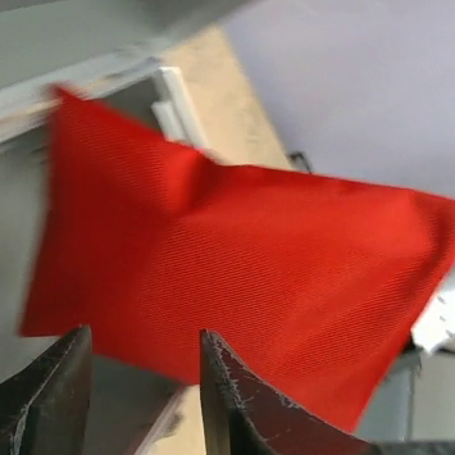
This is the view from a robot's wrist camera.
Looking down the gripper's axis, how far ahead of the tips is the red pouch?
roughly 2.1 in
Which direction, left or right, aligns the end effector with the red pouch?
right
